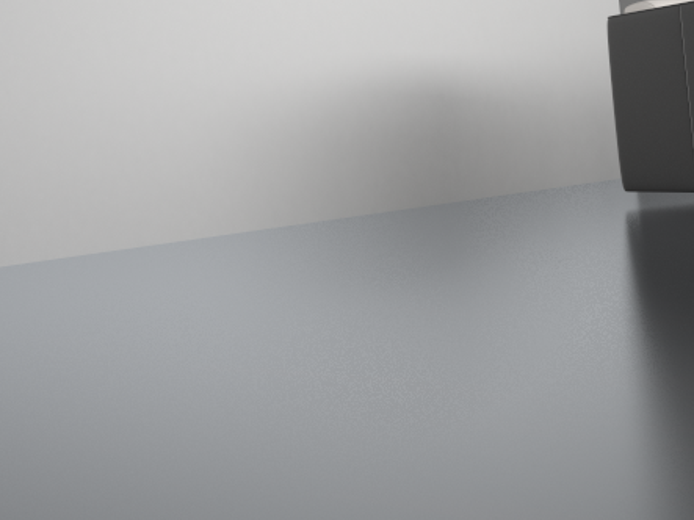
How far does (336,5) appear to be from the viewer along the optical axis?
5.32 m

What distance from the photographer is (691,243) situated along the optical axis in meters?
3.30

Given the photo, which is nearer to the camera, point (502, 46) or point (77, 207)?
point (77, 207)

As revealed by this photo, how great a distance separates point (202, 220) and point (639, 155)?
59.4 inches

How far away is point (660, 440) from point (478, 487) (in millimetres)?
221

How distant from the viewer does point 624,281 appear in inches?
105

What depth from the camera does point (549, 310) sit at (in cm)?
234

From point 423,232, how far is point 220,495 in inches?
119

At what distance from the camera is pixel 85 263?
4072 mm

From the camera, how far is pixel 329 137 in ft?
17.4

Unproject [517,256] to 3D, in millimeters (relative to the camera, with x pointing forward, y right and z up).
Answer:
(3322, 404, 12)

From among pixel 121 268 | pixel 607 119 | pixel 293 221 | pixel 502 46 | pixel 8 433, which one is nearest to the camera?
pixel 8 433

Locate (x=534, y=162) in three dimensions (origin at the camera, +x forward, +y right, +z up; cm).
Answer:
(635, 86, 44)

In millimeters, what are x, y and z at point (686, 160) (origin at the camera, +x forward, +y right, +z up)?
(4485, 1100, 319)

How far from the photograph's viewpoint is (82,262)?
4.14 metres

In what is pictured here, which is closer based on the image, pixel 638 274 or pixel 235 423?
pixel 235 423

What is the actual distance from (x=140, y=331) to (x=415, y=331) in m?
0.53

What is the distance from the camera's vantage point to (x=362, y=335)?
222 centimetres

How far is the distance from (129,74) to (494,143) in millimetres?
2083

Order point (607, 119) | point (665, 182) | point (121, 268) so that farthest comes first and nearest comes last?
point (607, 119) > point (665, 182) > point (121, 268)

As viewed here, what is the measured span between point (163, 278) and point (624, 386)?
6.40ft

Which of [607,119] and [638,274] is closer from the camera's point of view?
[638,274]

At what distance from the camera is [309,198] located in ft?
17.1
